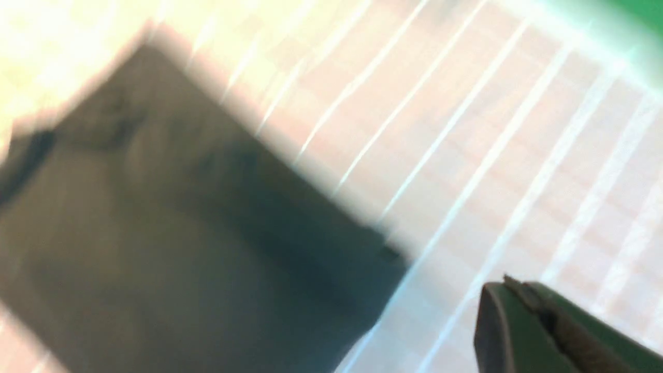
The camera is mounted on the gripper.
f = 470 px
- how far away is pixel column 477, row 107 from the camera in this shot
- 0.472m
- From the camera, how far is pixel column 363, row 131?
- 0.458m
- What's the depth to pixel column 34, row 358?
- 0.371m
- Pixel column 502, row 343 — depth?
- 0.085m
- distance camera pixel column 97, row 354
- 0.374m
